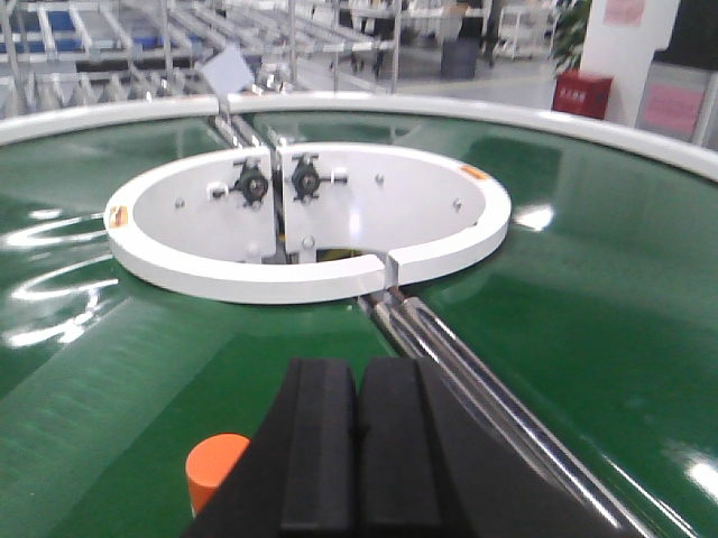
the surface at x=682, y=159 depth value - 115.8 centimeters
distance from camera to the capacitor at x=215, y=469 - 34.7 centimeters
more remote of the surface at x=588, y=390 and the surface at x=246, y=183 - the surface at x=246, y=183
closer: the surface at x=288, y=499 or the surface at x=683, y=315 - the surface at x=288, y=499
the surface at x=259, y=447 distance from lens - 9.1 centimeters
